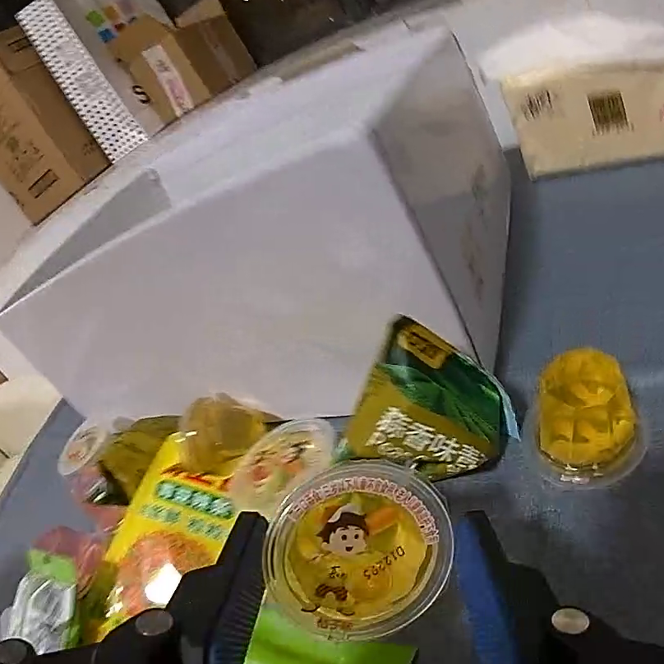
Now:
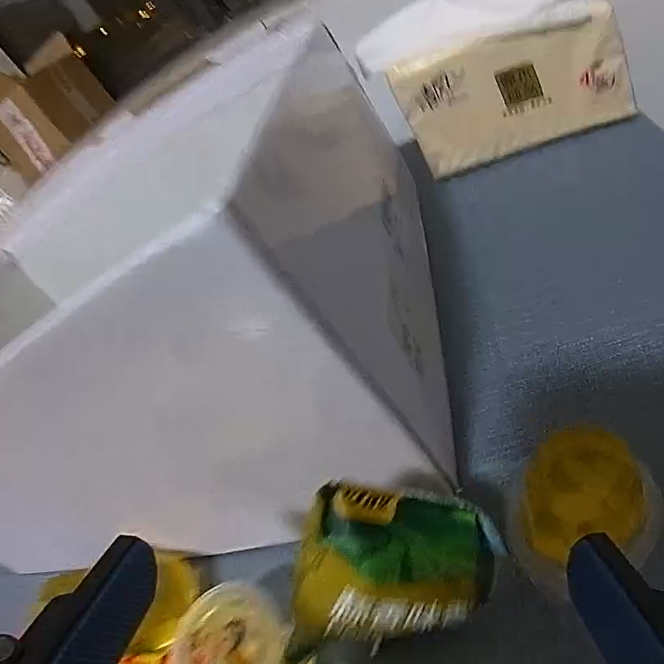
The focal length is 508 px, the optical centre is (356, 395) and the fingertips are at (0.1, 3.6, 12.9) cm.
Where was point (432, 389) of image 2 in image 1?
[487, 315]
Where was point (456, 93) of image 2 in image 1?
[554, 108]
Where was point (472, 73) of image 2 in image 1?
[569, 94]
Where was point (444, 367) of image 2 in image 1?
[503, 312]
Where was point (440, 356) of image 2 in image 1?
[500, 301]
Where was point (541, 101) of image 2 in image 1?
[624, 126]
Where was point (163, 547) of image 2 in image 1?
[245, 405]
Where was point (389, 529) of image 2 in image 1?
[434, 373]
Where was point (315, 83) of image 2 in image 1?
[440, 80]
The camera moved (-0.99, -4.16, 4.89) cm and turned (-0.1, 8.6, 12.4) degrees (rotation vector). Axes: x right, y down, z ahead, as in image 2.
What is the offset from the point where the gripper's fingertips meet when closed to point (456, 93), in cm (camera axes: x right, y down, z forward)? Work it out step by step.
Same point in image 1: (554, 108)
Lens distortion: too large to triangulate
Depth ≈ 23.1 cm
Right of the camera ≈ 5.3 cm
Down from the camera ≈ -16.1 cm
From the fingertips = (right, down, depth) − fingertips = (5.3, -16.1, 23.1) − (0.1, 3.6, 12.9) = (5.2, -19.7, 10.2) cm
Would the fingertips close on that exact spot? no
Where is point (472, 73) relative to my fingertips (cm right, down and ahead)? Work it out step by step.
Same point in image 1: (569, 94)
Lens distortion: too large to triangulate
Depth ≈ 22.1 cm
Right of the camera ≈ 6.0 cm
Down from the camera ≈ -16.8 cm
From the fingertips = (right, down, depth) − fingertips = (6.0, -16.8, 22.1) − (0.1, 3.6, 12.9) = (5.9, -20.4, 9.2) cm
Would the fingertips close on that exact spot? no
